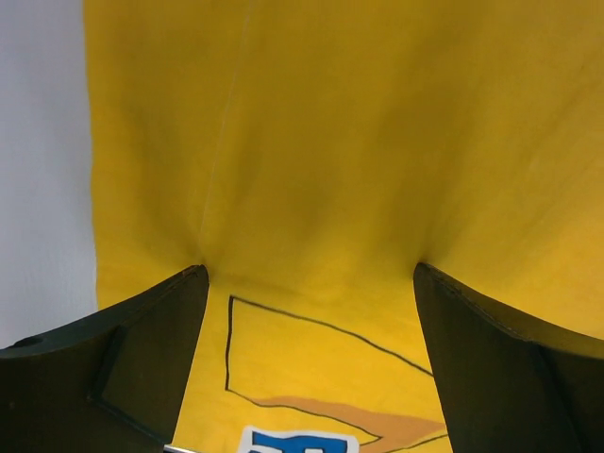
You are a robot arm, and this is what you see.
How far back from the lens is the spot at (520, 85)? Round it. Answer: roughly 0.10m
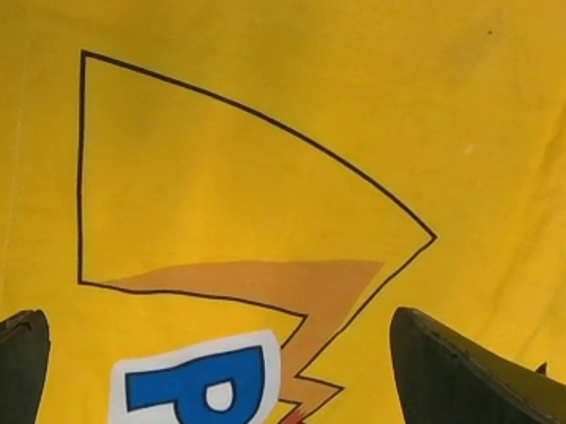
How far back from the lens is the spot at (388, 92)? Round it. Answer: roughly 0.25m
